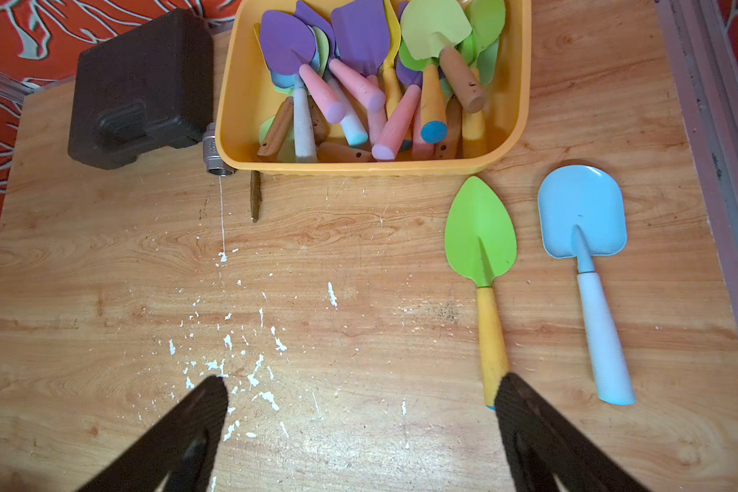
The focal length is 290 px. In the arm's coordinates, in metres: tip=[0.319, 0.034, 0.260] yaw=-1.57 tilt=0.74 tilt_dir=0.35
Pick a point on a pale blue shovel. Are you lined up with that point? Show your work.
Pale blue shovel: at (581, 203)
Spot straight below the gripper: (429, 324)
Gap right in the image ≈ 0.153 m
Gap up in the image ≈ 0.114 m
Image right, in the arm's axes = (cos(yaw), sin(yaw)) = (cos(-1.57), sin(-1.57)) = (0.001, -1.000)
Image up, in the arm's axes = (-sin(yaw), cos(yaw)) = (1.000, 0.001)
Move = gap right · image right + gap up · image up = 0.153 · (0.001, -1.000) + 0.114 · (1.000, 0.001) = (0.114, -0.153) m
Target = tip + move = (0.319, 0.034) + (0.114, -0.153) = (0.433, -0.119) m
Distance to move = √(0.114² + (-0.153)²) = 0.191 m
Lined up (within 0.02 m)? 0.191 ≥ 0.02, so no
